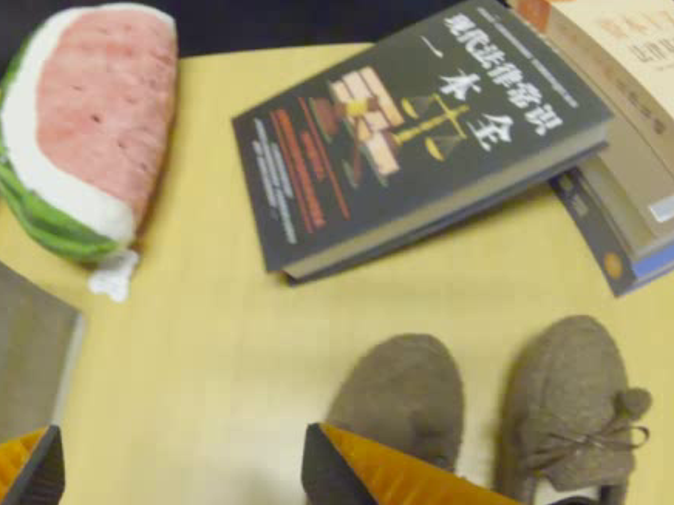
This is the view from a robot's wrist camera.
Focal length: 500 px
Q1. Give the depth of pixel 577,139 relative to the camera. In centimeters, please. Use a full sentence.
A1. In this image, the depth of pixel 577,139 is roughly 30.4 centimetres.

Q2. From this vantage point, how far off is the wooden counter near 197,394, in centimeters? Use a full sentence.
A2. The wooden counter near 197,394 has a depth from the camera of 34.0 centimetres.

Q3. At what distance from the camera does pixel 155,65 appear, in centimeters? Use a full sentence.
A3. Measured from the camera, pixel 155,65 is 42.0 centimetres away.

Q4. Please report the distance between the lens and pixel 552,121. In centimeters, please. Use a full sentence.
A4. Pixel 552,121 appears at a camera distance of 30.9 centimetres.

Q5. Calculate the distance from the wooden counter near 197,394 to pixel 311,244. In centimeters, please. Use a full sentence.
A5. The wooden counter near 197,394 and pixel 311,244 are 14.9 centimetres apart.

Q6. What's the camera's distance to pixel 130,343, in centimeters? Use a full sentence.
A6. Pixel 130,343 appears at a camera distance of 36.3 centimetres.

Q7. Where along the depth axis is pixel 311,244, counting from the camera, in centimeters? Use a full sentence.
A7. Looking through the camera, pixel 311,244 is about 35.2 centimetres away.

